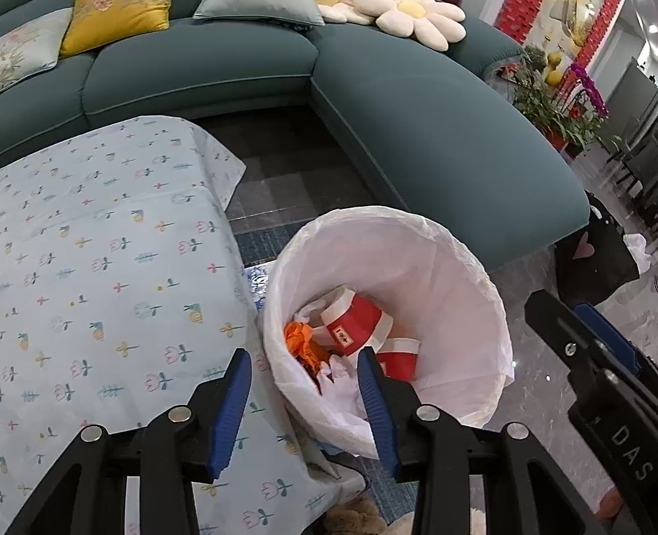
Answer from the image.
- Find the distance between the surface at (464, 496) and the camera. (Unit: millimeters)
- Somewhere near 48mm.
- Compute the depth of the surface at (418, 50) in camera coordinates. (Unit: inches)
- Looks like 36.2in.
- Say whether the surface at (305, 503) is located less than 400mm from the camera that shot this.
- yes
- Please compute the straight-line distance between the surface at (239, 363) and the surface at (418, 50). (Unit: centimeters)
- I get 123.3cm.
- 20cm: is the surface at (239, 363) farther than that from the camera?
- no
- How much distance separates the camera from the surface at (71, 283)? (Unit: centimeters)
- Somewhere near 23.4cm.
